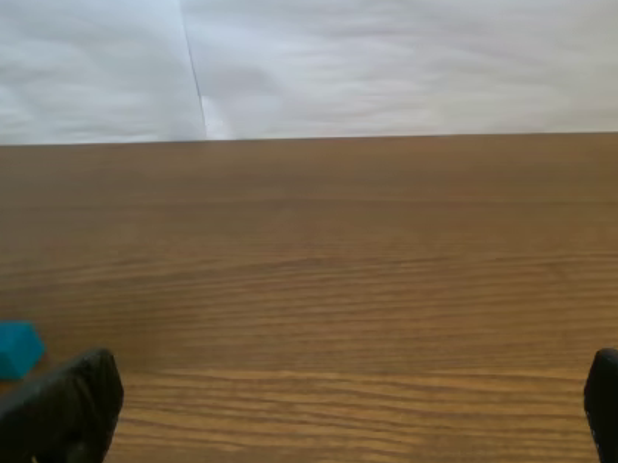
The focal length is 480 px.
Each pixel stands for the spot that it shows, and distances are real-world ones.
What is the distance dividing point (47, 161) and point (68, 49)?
0.142 meters

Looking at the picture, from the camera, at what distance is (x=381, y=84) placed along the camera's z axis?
0.587m

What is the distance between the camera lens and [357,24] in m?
0.550

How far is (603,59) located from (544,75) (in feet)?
0.223

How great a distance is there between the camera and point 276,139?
646 mm

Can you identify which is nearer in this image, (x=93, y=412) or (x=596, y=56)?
(x=93, y=412)

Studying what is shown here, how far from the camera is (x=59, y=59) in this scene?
62.5cm

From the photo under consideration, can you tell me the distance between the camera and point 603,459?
0.283 ft

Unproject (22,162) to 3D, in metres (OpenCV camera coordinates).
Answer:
(-0.362, -0.088, 0.644)

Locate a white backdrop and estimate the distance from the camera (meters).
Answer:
[472,43], 0.545 meters

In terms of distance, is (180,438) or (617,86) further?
(617,86)

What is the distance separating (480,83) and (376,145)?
0.146 meters

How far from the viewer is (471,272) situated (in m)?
0.384

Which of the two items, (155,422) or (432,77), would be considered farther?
(432,77)

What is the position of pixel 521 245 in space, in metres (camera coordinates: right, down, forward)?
(0.185, 0.012, 0.406)

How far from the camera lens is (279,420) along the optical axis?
0.947 feet

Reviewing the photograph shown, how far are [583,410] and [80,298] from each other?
1.219 ft

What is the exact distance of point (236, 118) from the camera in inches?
25.12
